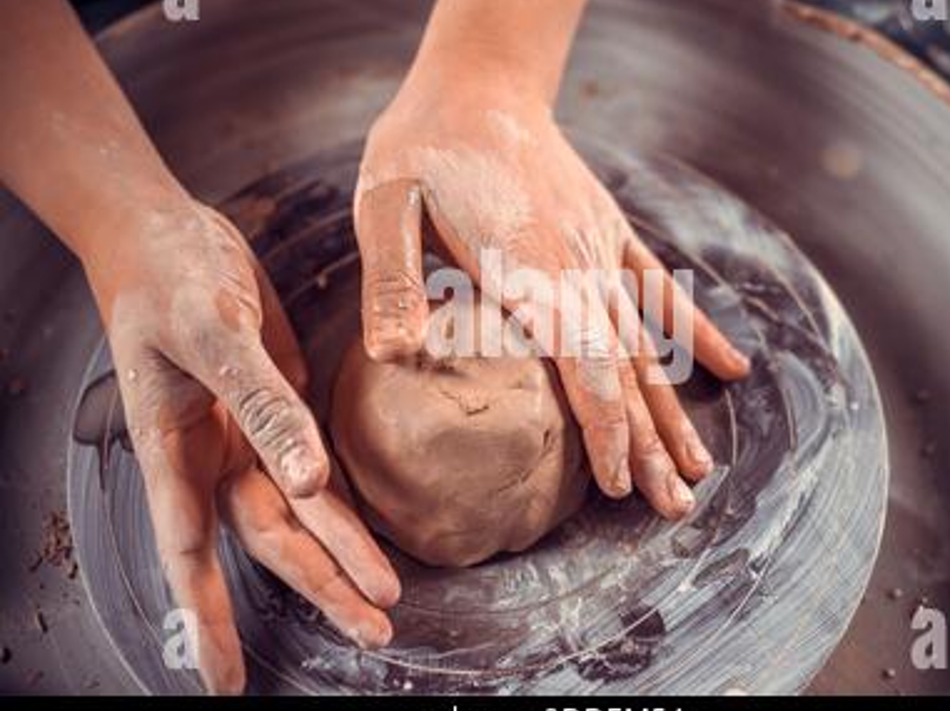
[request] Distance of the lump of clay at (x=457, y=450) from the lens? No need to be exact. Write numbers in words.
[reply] Six hundred fourteen millimetres
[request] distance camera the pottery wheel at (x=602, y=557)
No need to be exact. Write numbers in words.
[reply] Six hundred thirty-two millimetres
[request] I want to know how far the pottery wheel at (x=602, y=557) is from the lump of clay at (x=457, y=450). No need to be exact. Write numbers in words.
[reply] Seventy-three millimetres
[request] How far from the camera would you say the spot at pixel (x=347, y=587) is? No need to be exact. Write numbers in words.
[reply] Six hundred seven millimetres
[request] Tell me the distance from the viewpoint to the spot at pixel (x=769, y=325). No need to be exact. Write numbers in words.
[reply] Six hundred eighty-five millimetres
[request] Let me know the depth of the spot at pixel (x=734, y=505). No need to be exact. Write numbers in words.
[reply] Six hundred forty-three millimetres
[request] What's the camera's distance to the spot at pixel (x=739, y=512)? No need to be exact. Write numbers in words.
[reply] Six hundred forty-two millimetres
